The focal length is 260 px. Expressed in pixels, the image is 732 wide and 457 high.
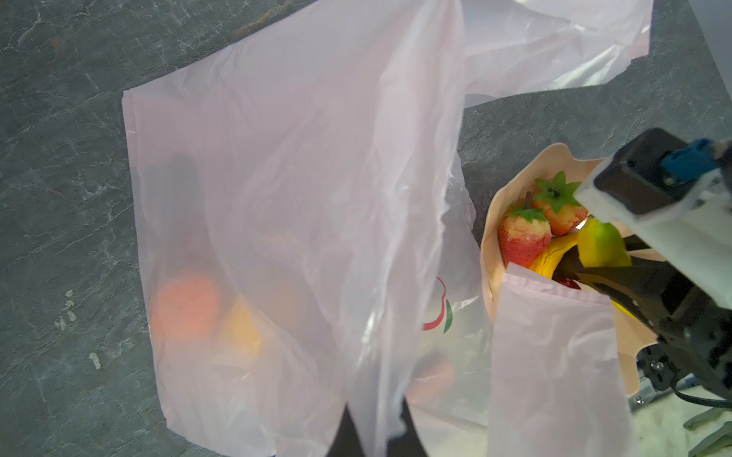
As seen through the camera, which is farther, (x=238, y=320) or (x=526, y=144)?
(x=526, y=144)

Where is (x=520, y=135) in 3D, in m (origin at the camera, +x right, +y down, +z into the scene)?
(0.207, -0.115, 0.353)

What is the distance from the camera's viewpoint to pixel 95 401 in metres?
0.26

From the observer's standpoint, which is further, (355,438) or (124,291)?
(124,291)

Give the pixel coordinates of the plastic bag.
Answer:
[296,198]

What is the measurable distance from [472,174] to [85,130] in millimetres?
446

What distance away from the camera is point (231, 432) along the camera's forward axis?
25.6cm

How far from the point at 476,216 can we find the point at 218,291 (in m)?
0.31

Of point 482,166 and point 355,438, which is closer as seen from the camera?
point 355,438

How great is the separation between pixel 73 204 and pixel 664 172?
0.49m

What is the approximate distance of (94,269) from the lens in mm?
266

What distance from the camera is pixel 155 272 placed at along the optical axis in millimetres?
271

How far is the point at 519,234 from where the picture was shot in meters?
0.28

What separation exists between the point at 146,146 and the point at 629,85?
0.66 m

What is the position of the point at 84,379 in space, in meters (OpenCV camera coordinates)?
(-0.285, 0.144, 0.257)

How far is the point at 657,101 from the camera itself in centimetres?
39.4

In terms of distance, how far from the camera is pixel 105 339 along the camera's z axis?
0.860 ft

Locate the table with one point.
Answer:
(59, 198)

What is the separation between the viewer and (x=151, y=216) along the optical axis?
10.92 inches
